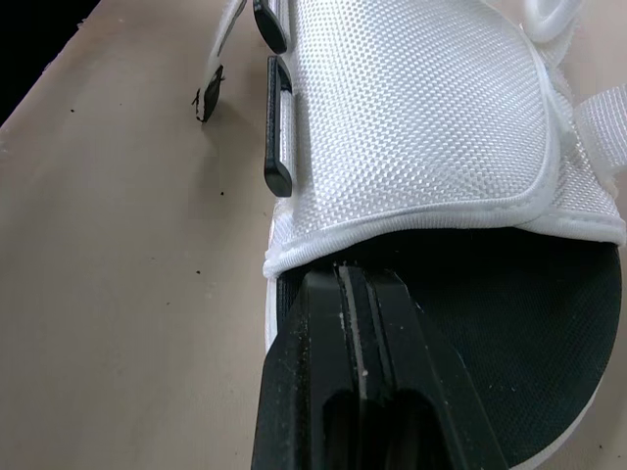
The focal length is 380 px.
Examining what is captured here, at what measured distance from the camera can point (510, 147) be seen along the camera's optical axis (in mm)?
93

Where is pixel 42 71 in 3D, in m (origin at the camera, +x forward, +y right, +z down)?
(0.199, -0.143, -0.087)

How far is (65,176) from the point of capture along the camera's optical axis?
15.9cm

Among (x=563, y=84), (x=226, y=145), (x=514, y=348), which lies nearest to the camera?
(x=514, y=348)

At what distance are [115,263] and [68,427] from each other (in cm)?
5.3

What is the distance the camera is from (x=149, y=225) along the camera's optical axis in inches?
5.76

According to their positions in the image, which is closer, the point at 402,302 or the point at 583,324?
the point at 402,302

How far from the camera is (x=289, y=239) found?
0.301 feet

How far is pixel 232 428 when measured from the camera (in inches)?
4.28

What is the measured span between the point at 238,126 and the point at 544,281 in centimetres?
13.8

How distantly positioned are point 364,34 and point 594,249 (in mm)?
92

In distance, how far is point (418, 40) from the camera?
0.103 metres

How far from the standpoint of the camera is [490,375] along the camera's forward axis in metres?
0.091

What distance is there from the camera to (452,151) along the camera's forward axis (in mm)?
86

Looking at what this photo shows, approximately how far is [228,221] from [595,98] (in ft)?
0.417

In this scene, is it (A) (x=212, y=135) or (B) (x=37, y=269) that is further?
(A) (x=212, y=135)

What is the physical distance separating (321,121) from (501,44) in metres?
0.073

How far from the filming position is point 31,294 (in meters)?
0.129

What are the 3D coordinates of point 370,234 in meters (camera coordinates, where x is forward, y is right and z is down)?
(0.084, 0.012, -0.001)

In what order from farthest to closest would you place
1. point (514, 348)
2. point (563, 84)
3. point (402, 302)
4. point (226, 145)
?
point (226, 145), point (563, 84), point (514, 348), point (402, 302)

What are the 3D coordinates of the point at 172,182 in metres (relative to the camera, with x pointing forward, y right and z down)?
(0.158, -0.059, -0.023)

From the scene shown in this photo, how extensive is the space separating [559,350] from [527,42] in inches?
4.01

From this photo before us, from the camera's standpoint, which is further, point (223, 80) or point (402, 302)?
point (223, 80)
